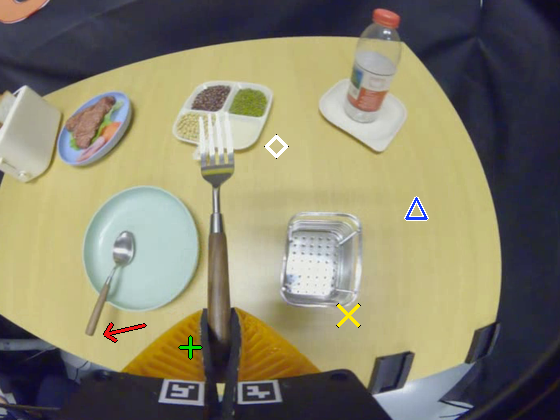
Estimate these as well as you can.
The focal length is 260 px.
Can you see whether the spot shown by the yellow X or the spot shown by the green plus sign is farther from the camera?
spot shown by the yellow X
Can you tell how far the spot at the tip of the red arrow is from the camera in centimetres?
30.0
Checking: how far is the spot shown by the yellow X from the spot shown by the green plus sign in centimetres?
27.3
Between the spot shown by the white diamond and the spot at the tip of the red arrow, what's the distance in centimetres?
45.8
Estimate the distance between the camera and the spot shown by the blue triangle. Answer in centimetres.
36.3
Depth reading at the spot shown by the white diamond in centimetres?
40.9
